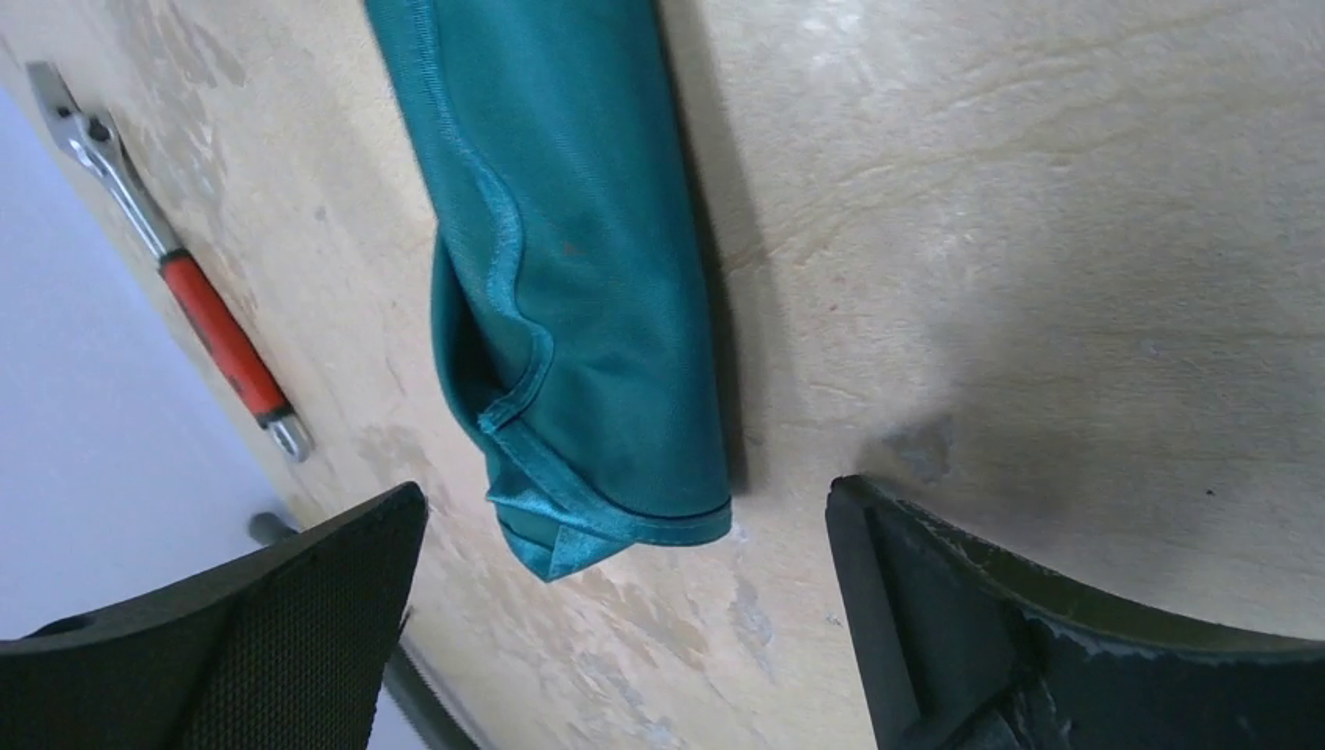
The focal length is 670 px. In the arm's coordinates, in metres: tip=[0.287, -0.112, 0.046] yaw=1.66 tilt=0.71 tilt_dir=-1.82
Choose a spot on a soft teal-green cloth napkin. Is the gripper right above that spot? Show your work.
Soft teal-green cloth napkin: pixel (572, 347)
Spot straight below the gripper: (672, 466)
Error right in the picture ≈ -0.027 m
Error up in the picture ≈ 0.023 m
Picture right, in the arm's axes = (cos(yaw), sin(yaw)) = (cos(1.66), sin(1.66)) = (-0.089, 0.996)
Picture up, in the arm's axes = (-sin(yaw), cos(yaw)) = (-0.996, -0.089)
Move = error right × picture right + error up × picture up = -0.027 × (-0.089, 0.996) + 0.023 × (-0.996, -0.089) = (-0.021, -0.029) m
New position = tip + move = (0.287, -0.112) + (-0.021, -0.029) = (0.266, -0.141) m
Length of the move = √((-0.021)² + (-0.029)²) = 0.036 m
Lined up (within 0.02 m)? 0.036 ≥ 0.02, so no
